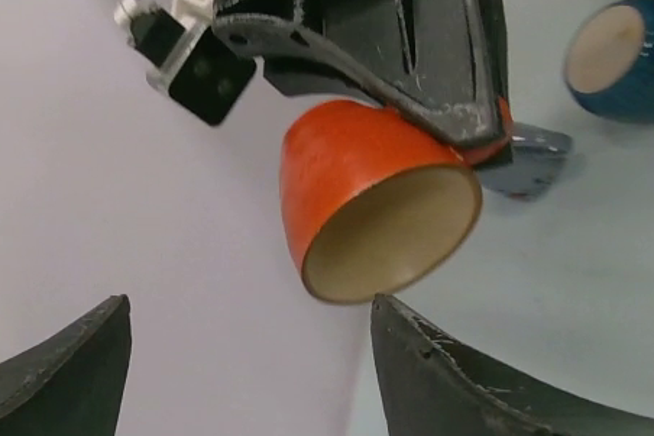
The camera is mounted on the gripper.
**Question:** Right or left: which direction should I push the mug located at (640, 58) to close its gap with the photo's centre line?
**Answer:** Left.

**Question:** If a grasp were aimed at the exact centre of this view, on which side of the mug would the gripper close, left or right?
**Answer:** Left.

